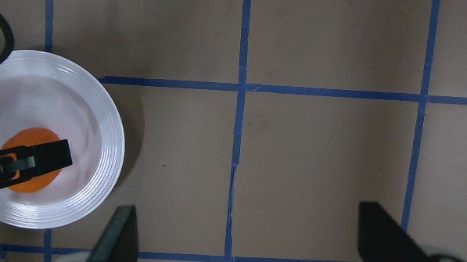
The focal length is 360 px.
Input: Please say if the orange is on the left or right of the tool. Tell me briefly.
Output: Horizontally, the orange is offset from the gripper to the left.
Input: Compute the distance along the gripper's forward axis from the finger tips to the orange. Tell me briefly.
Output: Looking down the gripper's axis, the fingertips are behind the orange by 0.27m.
